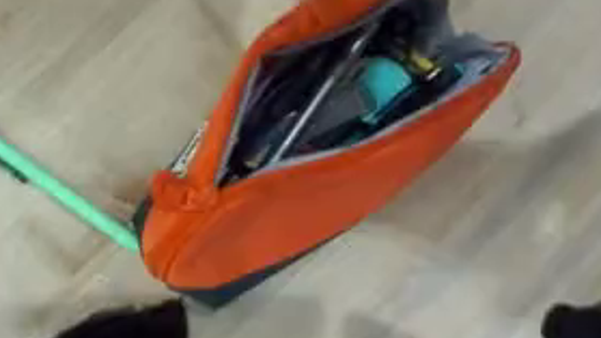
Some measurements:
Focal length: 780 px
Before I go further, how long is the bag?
224 mm
